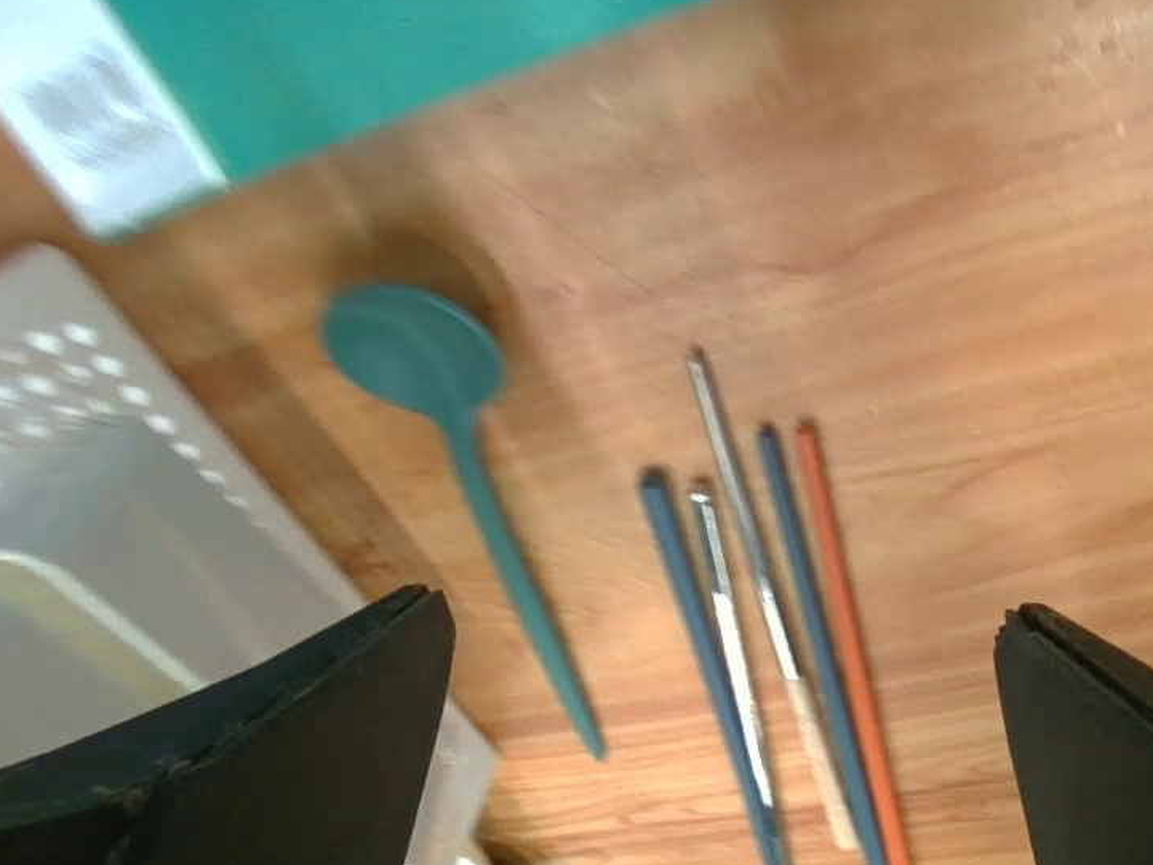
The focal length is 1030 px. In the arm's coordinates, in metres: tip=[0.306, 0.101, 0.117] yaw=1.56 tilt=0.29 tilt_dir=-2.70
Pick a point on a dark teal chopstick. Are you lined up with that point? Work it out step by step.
Dark teal chopstick: at (654, 491)
Going straight down, the gripper lands at: (784, 301)
Error right in the picture ≈ -0.031 m
Error up in the picture ≈ -0.052 m
Picture right, in the arm's axes = (cos(yaw), sin(yaw)) = (cos(1.56), sin(1.56)) = (0.011, 1.000)
Picture up, in the arm's axes = (-sin(yaw), cos(yaw)) = (-1.000, 0.011)
Move = error right × picture right + error up × picture up = -0.031 × (0.011, 1.000) + (-0.052) × (-1.000, 0.011) = (0.052, -0.032) m
New position = tip + move = (0.306, 0.101) + (0.052, -0.032) = (0.358, 0.069) m
Length of the move = √(0.052² + (-0.032)²) = 0.061 m
Lined up (within 0.02 m)? 0.061 ≥ 0.02, so no
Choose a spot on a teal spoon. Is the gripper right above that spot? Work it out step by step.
Teal spoon: at (413, 347)
Going straight down, the gripper lands at: (784, 301)
Error right in the picture ≈ -0.085 m
Error up in the picture ≈ -0.011 m
Picture right, in the arm's axes = (cos(yaw), sin(yaw)) = (cos(1.56), sin(1.56)) = (0.011, 1.000)
Picture up, in the arm's axes = (-sin(yaw), cos(yaw)) = (-1.000, 0.011)
Move = error right × picture right + error up × picture up = -0.085 × (0.011, 1.000) + (-0.011) × (-1.000, 0.011) = (0.010, -0.085) m
New position = tip + move = (0.306, 0.101) + (0.010, -0.085) = (0.316, 0.016) m
Length of the move = √(0.010² + (-0.085)²) = 0.086 m
Lined up (within 0.02 m)? 0.086 ≥ 0.02, so no
